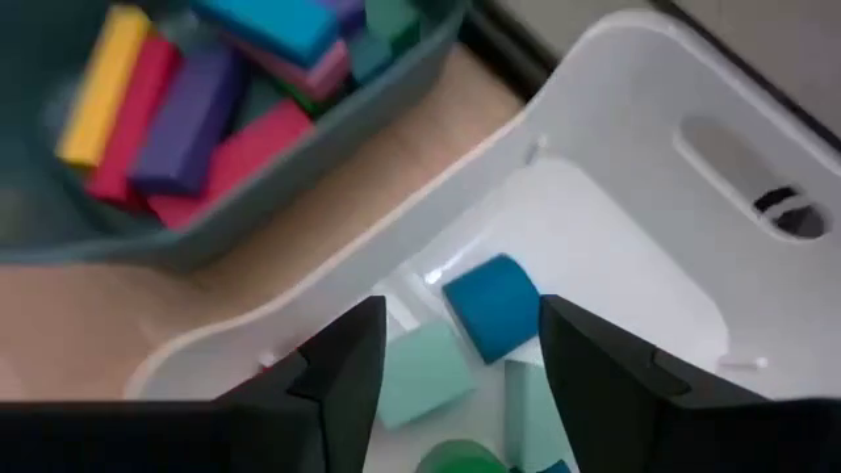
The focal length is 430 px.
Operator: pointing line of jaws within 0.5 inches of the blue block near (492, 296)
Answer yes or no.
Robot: no
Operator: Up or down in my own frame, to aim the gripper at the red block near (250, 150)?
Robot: up
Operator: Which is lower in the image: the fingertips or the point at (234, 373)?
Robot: the point at (234, 373)
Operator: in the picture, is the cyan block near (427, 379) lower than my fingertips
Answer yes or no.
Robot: yes
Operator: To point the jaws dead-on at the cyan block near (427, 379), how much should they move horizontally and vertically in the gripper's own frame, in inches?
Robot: 0.3 inches left, then 1.8 inches down
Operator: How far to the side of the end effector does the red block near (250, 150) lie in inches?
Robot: 3.3 inches left
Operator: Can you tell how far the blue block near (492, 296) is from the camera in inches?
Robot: 6.5 inches
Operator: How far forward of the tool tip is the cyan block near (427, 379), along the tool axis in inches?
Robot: 1.2 inches
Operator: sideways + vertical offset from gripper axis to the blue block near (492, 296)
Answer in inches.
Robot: 0.7 inches right, then 0.9 inches down
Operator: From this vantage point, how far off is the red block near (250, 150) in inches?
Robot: 7.1 inches
